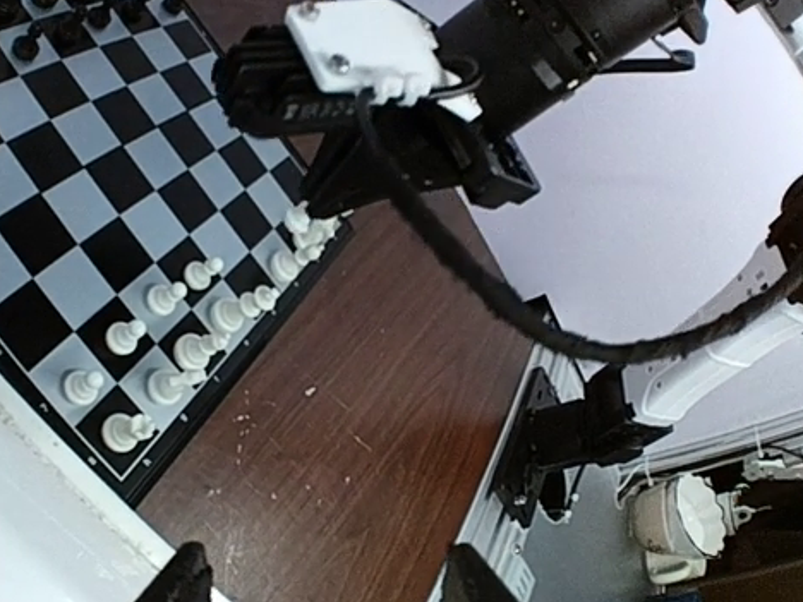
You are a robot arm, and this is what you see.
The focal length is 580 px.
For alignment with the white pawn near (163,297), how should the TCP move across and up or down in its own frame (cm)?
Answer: 8.3 cm left; 4.2 cm down
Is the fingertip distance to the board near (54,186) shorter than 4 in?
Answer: no
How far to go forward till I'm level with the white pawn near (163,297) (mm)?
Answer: 188 mm
